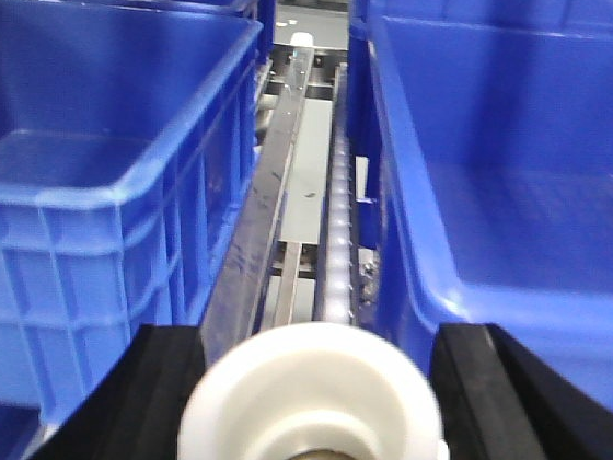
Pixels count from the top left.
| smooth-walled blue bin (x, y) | (536, 190) |
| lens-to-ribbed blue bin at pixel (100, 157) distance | 63.2 centimetres |
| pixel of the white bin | No white bin in view |
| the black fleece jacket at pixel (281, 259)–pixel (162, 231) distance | Can't see any black fleece jacket |
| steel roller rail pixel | (334, 222) |
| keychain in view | No |
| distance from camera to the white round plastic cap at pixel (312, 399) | 10.4 centimetres |
